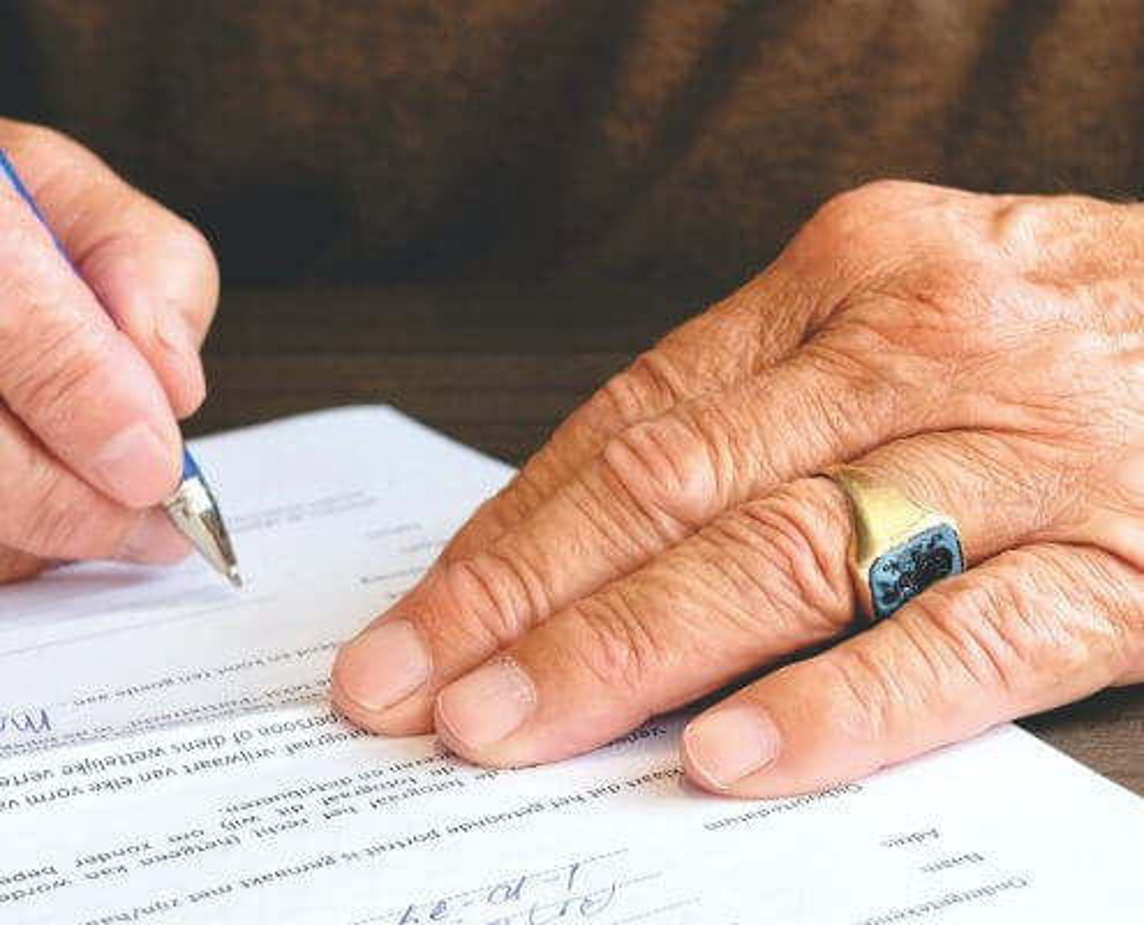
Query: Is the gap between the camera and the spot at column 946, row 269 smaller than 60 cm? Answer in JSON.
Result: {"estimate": true}
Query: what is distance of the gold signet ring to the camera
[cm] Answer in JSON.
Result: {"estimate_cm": 34.4}
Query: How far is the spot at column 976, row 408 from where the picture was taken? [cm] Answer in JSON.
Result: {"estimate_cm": 36.4}
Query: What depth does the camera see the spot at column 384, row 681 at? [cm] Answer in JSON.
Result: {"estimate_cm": 34.1}
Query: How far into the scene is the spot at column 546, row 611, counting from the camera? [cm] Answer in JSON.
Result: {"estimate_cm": 35.3}
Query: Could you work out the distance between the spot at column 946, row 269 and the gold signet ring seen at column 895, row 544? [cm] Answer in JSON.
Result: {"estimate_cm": 5.8}
